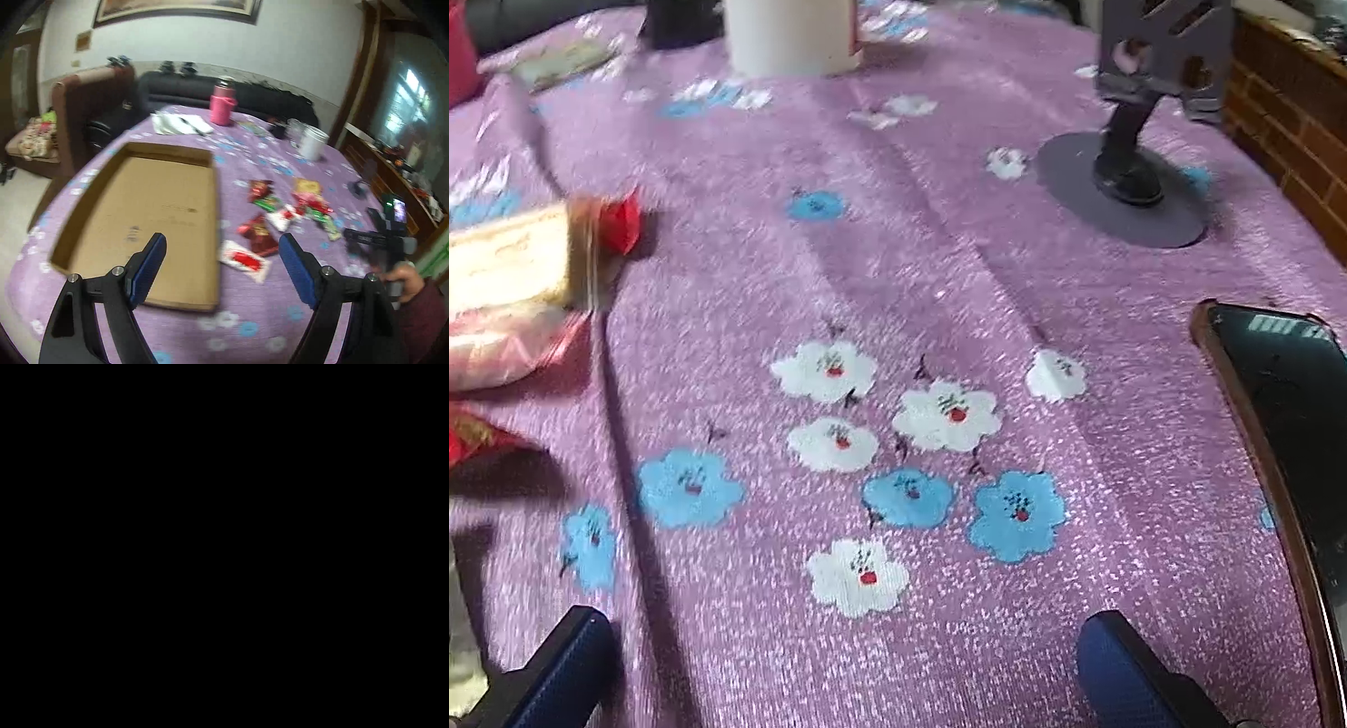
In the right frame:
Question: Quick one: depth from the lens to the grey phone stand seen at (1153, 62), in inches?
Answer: 7.2

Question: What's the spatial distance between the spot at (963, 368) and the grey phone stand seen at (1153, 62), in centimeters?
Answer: 15.2

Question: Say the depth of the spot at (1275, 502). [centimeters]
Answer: 13.3

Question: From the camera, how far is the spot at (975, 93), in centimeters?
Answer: 30.5

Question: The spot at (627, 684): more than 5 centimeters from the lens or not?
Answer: Yes

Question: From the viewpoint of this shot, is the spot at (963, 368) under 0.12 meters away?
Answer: No

